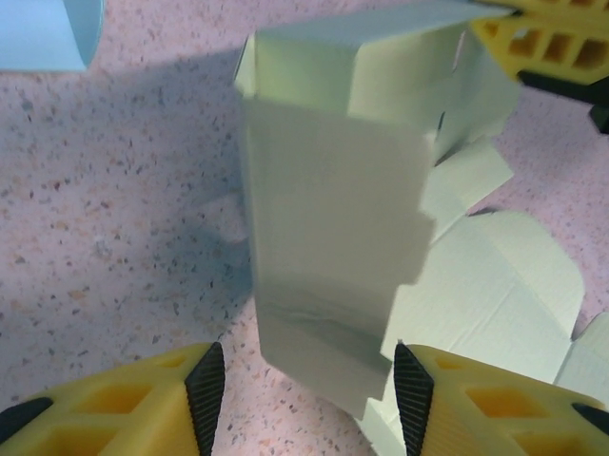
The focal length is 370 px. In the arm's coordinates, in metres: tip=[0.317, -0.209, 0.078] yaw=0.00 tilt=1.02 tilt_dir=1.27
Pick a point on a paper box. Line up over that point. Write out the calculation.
Paper box: pixel (333, 228)
Going straight down, the gripper lands at: (238, 382)
Gap right in the image: about -0.007 m (as if seen from straight overhead; perspective puts the point's pixel right of the landing spot)
Gap up in the image: about 0.025 m
Image right, in the arm's axes = (cos(yaw), sin(yaw)) = (cos(0.00), sin(0.00)) = (1.000, 0.000)
Image up, in the arm's axes = (-sin(yaw), cos(yaw)) = (0.000, 1.000)
Move = gap right * image right + gap up * image up = -0.007 * (1.000, 0.000) + 0.025 * (0.000, 1.000) = (-0.007, 0.025) m
Target = tip + move = (0.317, -0.209) + (-0.007, 0.025) = (0.310, -0.184) m
Length of the move = sqrt((-0.007)^2 + 0.025^2) = 0.026 m
Lined up to begin with (within 0.02 m)? 0.026 >= 0.02, so no
